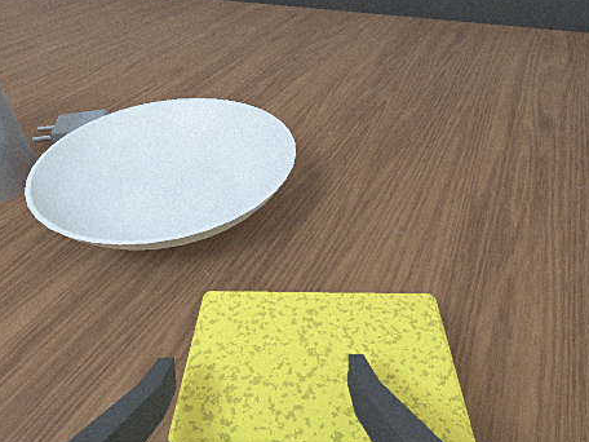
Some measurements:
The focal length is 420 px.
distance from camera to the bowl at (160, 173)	323 mm
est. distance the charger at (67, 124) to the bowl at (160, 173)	113 mm
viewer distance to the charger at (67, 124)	363 mm
